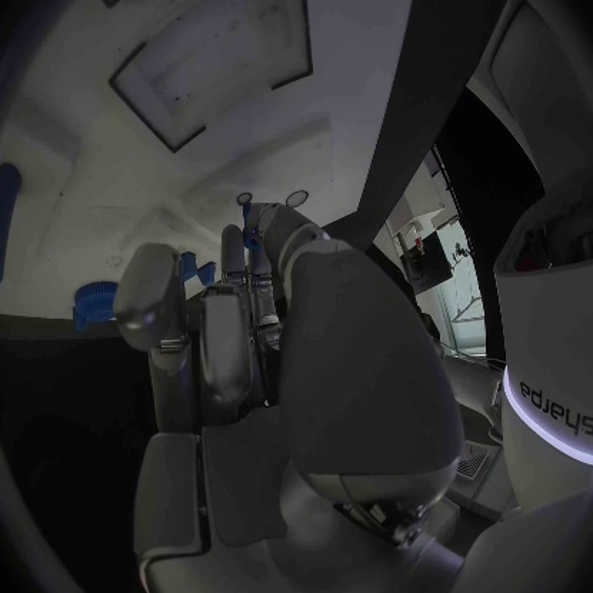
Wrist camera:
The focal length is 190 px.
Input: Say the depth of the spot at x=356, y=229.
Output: 0.344 meters or so.
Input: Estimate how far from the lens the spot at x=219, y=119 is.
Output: About 0.065 meters.
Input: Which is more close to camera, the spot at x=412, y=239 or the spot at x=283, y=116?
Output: Looks like the spot at x=283, y=116.
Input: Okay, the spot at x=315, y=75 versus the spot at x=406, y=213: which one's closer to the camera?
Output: The spot at x=315, y=75 is the nearer one.
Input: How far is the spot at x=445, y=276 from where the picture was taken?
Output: That's 1.346 meters.
